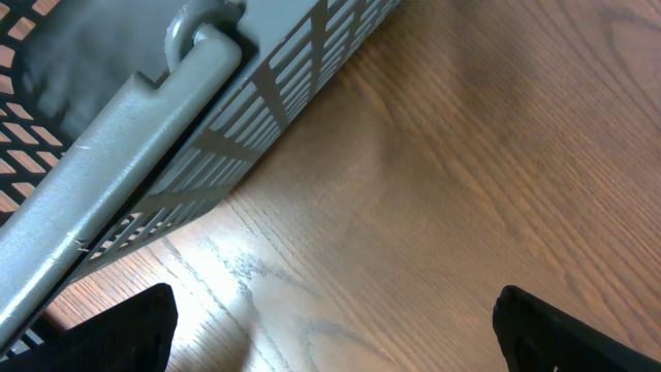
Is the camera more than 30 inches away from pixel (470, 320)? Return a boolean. False
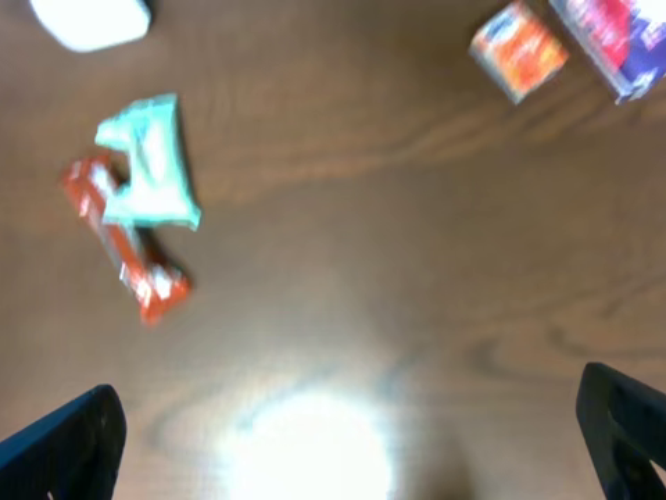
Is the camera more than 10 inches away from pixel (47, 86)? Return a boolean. True
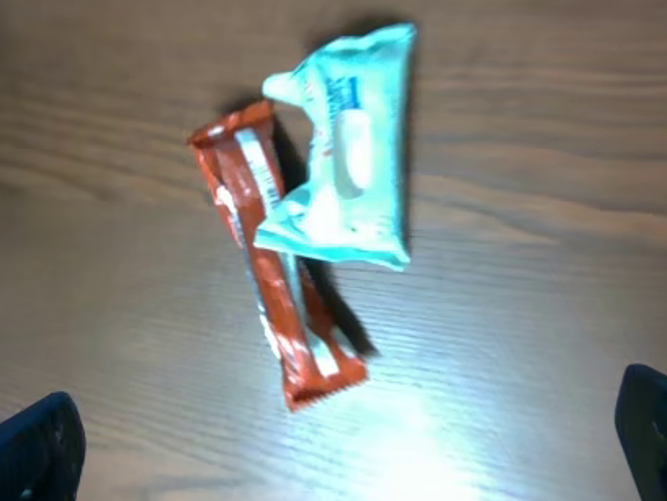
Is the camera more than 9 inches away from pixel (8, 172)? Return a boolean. True
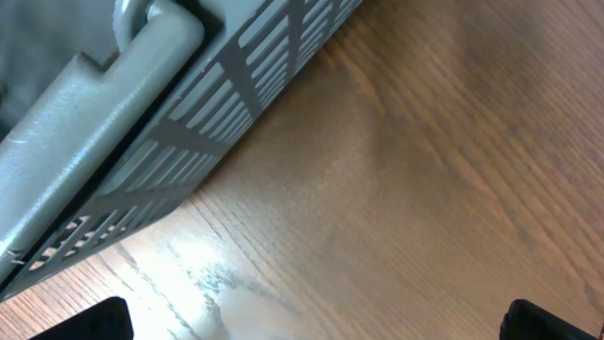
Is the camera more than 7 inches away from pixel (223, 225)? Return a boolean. True
